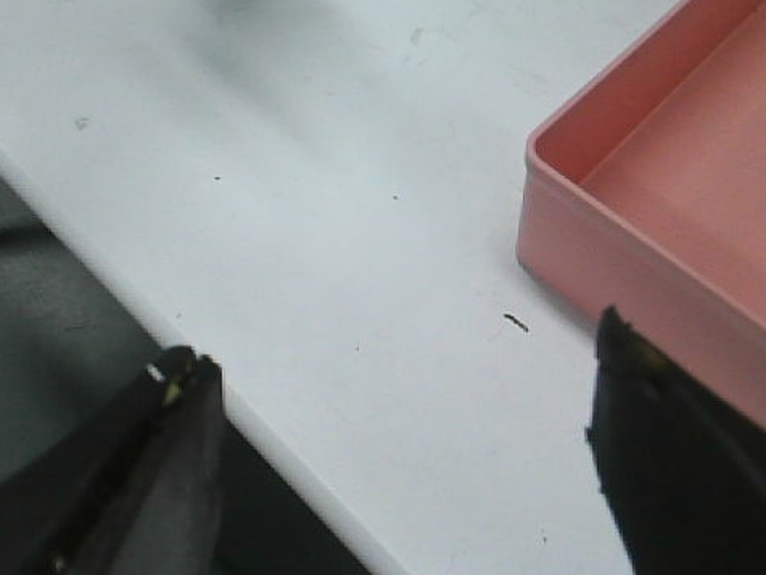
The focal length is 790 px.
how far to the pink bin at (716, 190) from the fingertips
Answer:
16.1 inches.
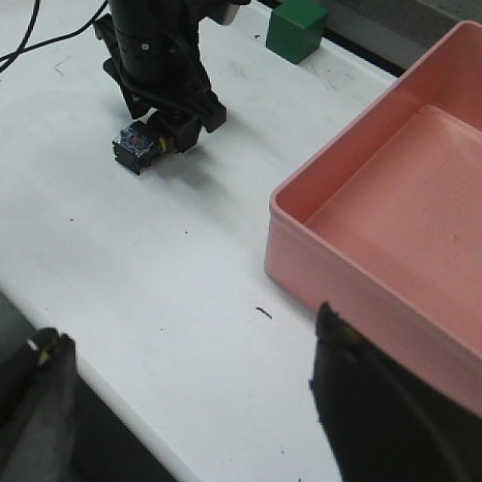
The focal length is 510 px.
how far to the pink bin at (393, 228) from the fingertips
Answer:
16.0 inches.
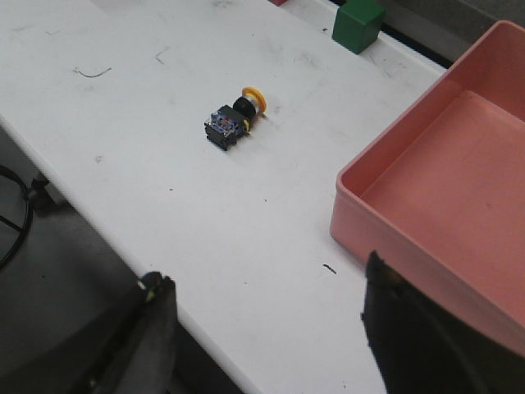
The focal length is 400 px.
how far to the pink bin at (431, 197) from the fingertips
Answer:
15.2 inches.
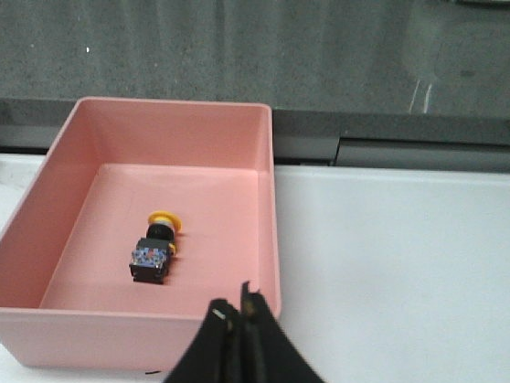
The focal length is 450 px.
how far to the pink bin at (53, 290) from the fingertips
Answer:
15.7 inches.
